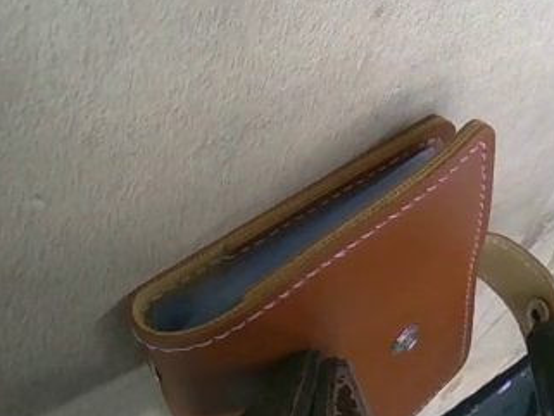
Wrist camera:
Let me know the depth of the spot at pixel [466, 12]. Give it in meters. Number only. 0.139
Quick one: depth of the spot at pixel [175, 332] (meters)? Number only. 0.124
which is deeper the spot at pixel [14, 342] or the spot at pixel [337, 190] spot at pixel [337, 190]
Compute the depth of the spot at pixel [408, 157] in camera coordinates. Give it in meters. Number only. 0.146
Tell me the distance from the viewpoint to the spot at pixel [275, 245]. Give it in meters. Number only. 0.132
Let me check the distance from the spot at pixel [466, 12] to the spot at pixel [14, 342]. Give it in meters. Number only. 0.097
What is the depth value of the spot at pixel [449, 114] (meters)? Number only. 0.158
